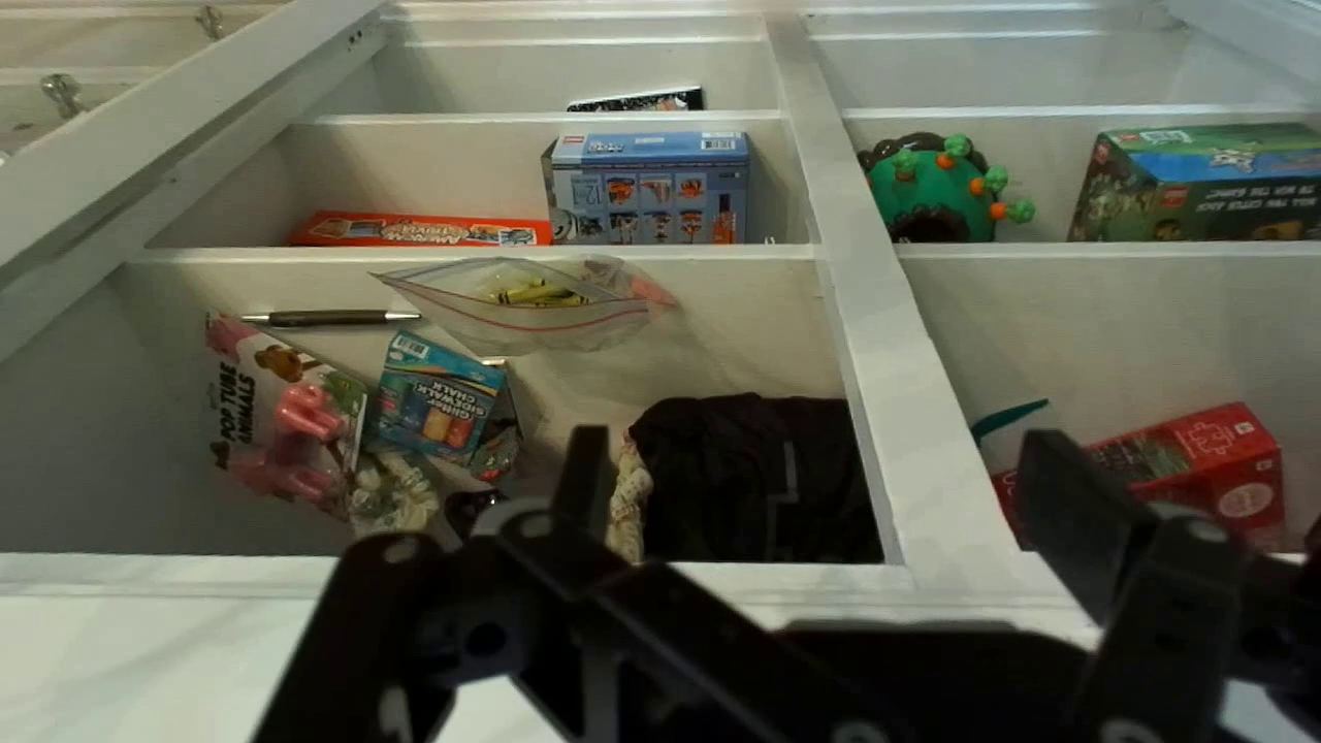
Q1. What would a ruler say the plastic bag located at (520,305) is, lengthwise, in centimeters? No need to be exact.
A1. Probably 19 centimeters.

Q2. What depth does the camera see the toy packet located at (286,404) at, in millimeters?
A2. 590 millimeters from the camera.

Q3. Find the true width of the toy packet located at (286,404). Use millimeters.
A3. roughly 138 millimeters

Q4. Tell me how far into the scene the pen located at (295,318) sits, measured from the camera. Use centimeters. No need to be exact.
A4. Looks like 58 centimeters.

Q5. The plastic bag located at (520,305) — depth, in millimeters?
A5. Estimated at 556 millimeters.

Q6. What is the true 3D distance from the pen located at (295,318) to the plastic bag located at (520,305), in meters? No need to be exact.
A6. I'd say 0.18 meters.

